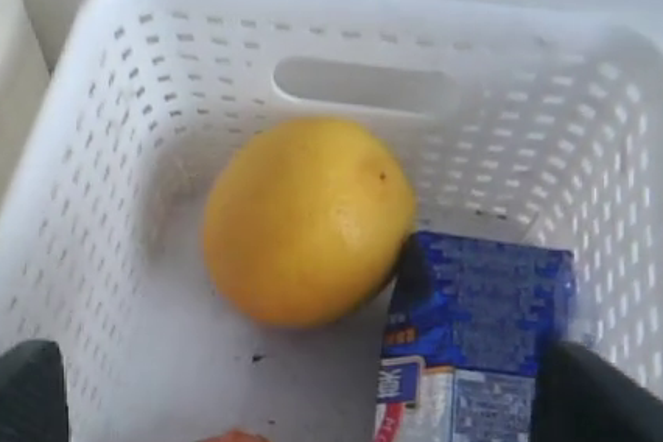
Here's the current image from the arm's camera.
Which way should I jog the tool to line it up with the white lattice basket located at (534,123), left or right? right
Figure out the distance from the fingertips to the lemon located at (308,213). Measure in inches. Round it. 3 in
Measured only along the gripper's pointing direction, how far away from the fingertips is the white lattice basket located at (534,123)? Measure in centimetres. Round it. 10 cm
